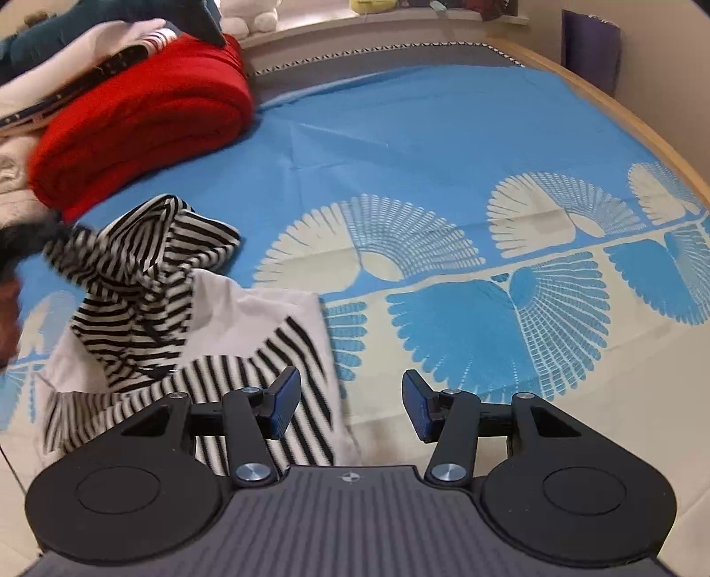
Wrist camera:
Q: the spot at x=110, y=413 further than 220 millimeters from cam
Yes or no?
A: Yes
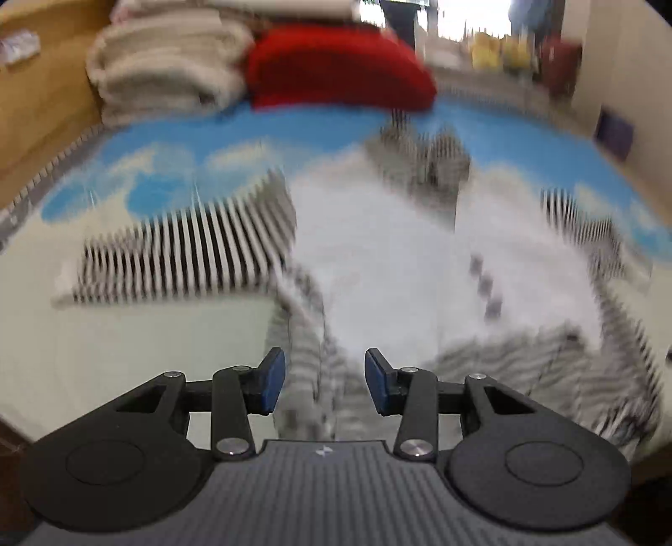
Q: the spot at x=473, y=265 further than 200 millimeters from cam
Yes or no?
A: Yes
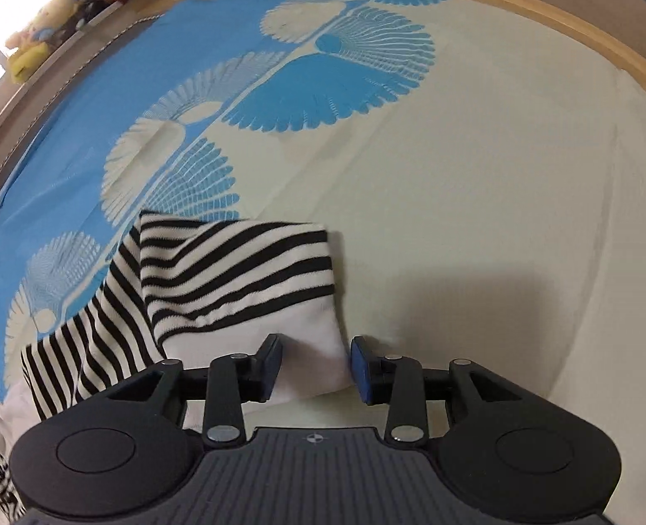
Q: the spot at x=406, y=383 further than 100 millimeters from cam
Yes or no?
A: No
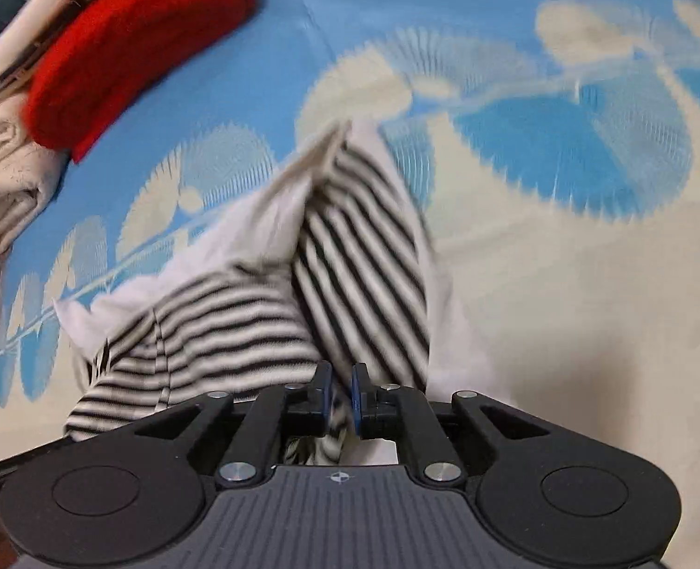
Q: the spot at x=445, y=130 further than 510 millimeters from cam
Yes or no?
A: No
